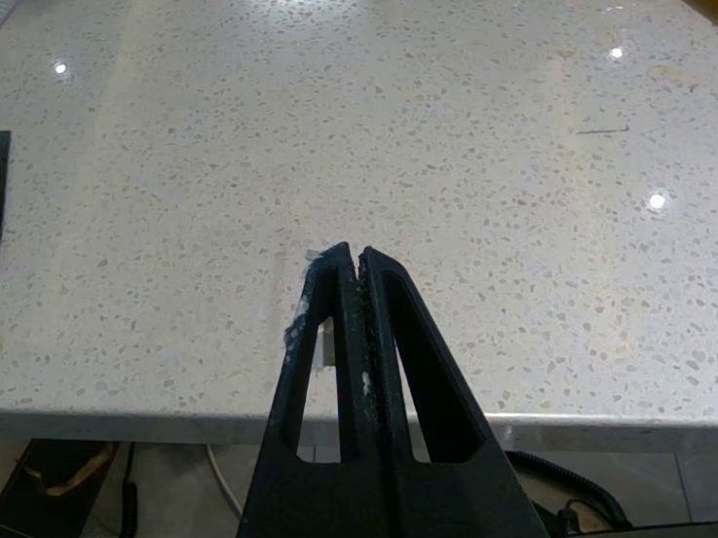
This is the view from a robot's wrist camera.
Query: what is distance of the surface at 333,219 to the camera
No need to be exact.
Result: Roughly 12 inches from the viewpoint.
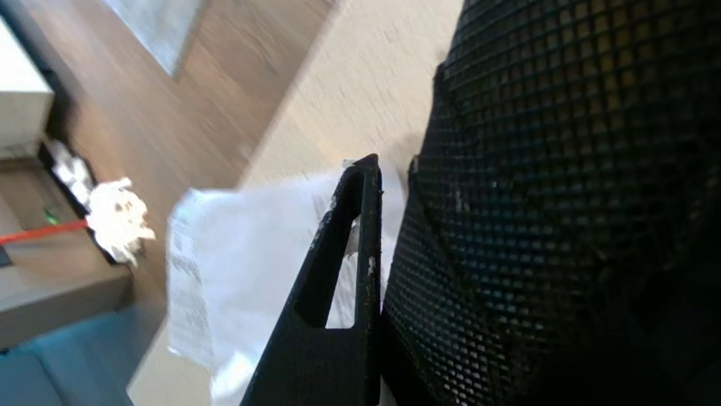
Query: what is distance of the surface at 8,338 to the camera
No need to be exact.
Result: Roughly 82 inches from the viewpoint.
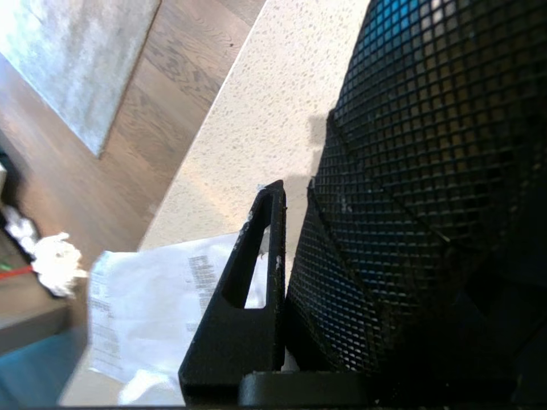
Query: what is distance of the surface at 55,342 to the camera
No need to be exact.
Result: Roughly 94 inches from the viewpoint.
